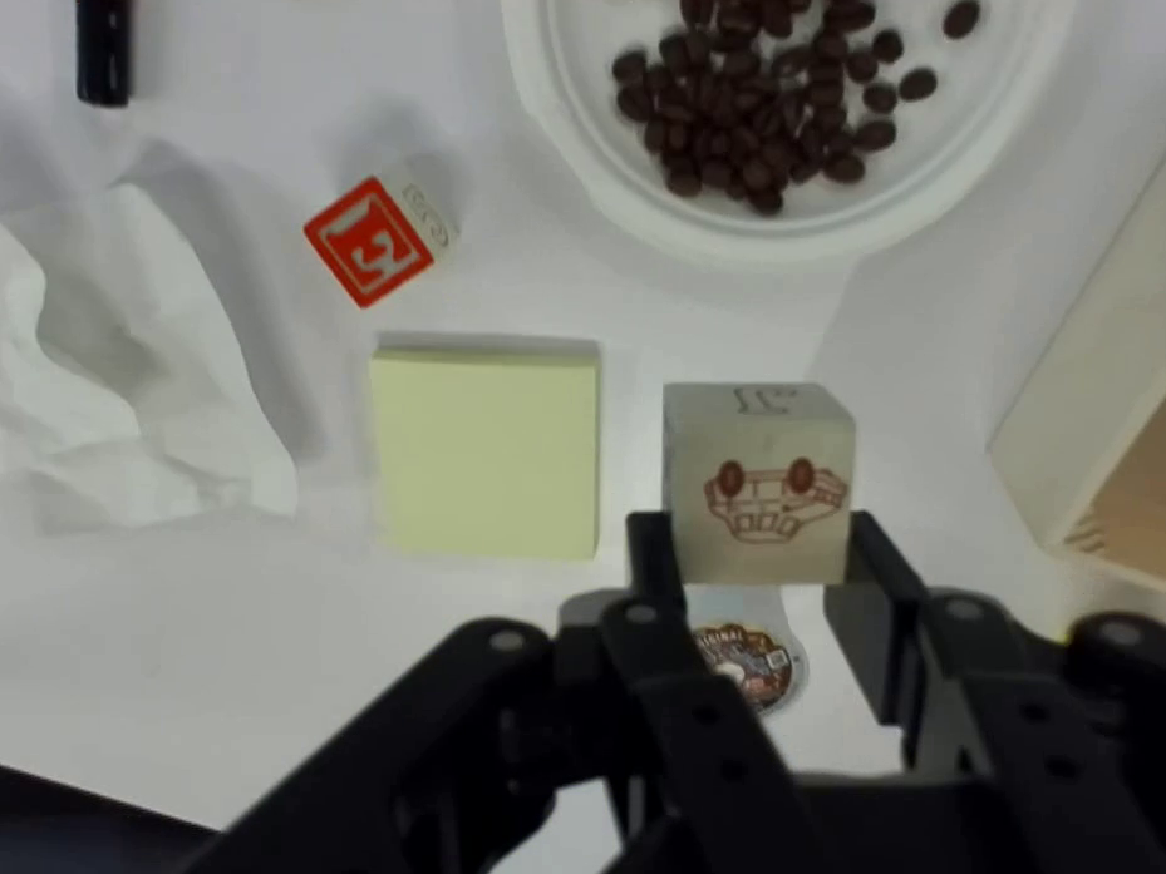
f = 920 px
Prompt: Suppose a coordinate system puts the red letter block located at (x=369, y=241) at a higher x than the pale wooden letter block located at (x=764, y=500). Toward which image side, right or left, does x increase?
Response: left

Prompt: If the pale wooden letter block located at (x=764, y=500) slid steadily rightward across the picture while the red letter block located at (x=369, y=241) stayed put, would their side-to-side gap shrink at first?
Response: no

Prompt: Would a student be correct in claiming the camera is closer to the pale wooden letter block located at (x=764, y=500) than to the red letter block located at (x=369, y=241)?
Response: yes

